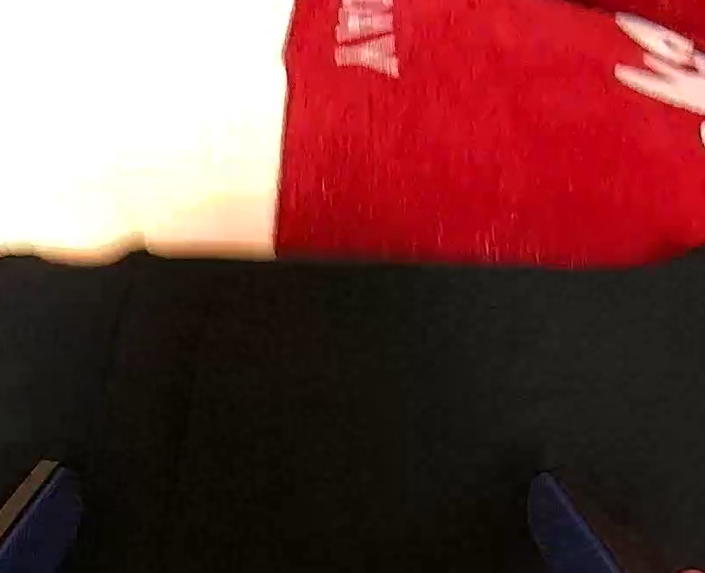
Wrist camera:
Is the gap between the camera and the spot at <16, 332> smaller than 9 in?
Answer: Yes.
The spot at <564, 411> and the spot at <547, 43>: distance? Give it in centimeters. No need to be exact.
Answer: Approx. 25 cm.
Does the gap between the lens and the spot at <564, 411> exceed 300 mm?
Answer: No.
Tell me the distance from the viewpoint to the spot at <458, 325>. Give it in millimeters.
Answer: Approx. 148 mm.
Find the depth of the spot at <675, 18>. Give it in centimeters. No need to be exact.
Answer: Approx. 33 cm.
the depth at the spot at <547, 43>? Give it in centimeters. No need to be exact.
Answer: Approx. 30 cm.
